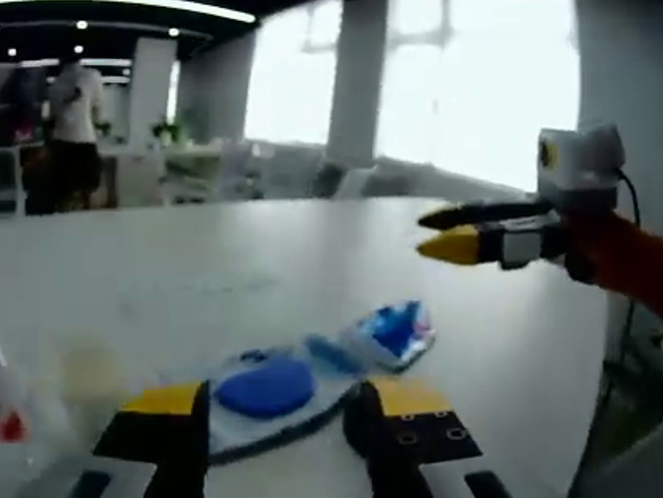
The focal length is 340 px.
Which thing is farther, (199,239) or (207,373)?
(199,239)

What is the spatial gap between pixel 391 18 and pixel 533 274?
2.74 m

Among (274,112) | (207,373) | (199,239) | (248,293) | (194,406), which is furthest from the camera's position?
(274,112)

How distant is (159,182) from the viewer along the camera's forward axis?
2873 millimetres

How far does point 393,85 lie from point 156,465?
3.13 metres

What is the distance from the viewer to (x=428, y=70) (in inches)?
96.58

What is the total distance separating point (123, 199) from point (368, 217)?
2436mm

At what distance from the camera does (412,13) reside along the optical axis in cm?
239.8

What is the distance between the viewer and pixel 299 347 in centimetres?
41.7

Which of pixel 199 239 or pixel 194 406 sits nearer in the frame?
pixel 194 406

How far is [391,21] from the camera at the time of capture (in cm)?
257.1

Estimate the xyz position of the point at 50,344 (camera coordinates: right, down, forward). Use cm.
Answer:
(-34.7, 12.6, 30.1)

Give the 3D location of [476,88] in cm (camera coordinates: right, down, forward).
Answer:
(114.0, -119.1, 219.5)

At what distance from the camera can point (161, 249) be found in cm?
66.1

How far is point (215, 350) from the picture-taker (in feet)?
1.28

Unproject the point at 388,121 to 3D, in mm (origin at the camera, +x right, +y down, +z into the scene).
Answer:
(537, -1128, 2854)

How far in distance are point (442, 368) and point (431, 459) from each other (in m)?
0.40

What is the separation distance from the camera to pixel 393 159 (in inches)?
112.12

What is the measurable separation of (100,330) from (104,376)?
0.665 ft

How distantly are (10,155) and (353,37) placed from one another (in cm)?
317.1

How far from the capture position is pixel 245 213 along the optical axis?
1.05m

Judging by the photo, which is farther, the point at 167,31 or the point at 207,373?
the point at 167,31

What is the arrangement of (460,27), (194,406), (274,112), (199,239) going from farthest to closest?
(274,112) → (460,27) → (199,239) → (194,406)
